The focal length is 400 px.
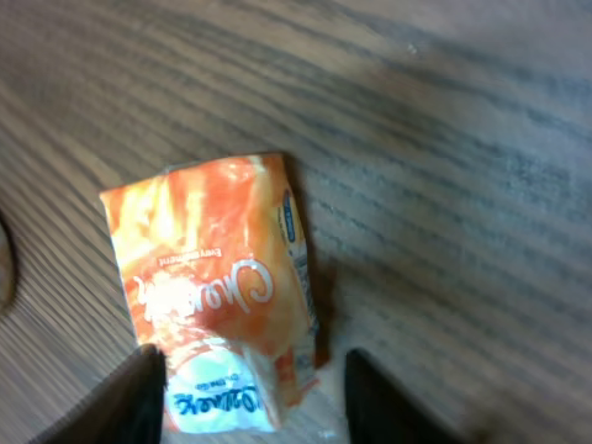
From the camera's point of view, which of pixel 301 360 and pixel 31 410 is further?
pixel 31 410

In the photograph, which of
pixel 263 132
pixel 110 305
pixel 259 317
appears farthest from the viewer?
pixel 110 305

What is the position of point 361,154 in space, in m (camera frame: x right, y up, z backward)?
(0.019, 0.020, -0.119)

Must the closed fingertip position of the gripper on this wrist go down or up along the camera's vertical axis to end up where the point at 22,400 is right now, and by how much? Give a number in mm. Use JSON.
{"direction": "down", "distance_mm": 45}

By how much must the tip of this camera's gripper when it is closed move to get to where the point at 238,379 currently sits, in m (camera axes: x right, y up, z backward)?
(-0.007, -0.006, -0.007)

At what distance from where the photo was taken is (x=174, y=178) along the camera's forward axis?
101 mm

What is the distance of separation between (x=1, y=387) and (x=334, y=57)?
0.648ft

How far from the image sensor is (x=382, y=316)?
12.3 centimetres

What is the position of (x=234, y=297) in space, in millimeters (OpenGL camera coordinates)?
(-16, -19, -101)

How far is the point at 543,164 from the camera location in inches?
4.25

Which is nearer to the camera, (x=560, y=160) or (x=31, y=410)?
(x=560, y=160)

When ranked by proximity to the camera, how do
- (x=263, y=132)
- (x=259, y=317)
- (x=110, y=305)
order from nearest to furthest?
1. (x=259, y=317)
2. (x=263, y=132)
3. (x=110, y=305)

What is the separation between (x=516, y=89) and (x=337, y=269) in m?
0.068

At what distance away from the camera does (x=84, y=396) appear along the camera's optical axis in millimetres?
158

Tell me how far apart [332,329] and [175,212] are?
0.203 feet

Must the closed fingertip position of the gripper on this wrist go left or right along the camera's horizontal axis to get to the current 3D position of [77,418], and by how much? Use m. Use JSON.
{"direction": "left", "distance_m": 0.025}

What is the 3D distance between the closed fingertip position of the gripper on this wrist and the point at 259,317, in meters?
0.012

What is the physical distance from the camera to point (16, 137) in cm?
15.1

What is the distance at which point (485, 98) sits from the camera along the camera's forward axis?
0.109 m

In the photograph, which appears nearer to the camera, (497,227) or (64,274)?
(497,227)

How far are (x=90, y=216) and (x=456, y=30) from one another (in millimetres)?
136

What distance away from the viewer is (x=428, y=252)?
0.118 meters

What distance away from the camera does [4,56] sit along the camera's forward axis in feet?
0.486

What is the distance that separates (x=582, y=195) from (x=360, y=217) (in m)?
0.056

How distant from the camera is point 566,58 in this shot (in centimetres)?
10.4

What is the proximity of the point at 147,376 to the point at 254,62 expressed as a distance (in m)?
0.094

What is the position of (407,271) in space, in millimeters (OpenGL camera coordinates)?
(32, -15, -120)
